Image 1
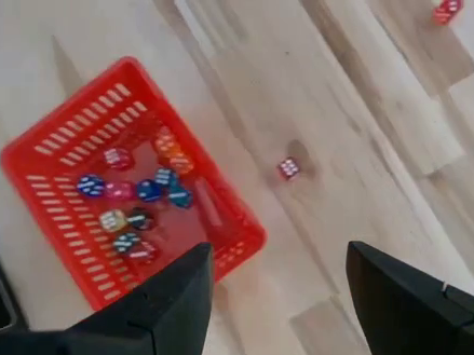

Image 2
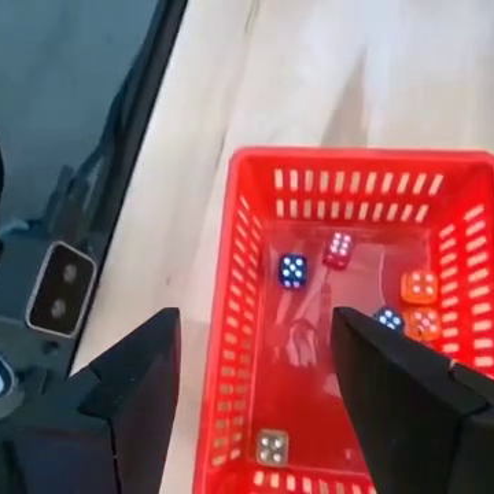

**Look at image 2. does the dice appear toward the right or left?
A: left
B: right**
B

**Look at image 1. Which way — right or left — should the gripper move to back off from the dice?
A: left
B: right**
B

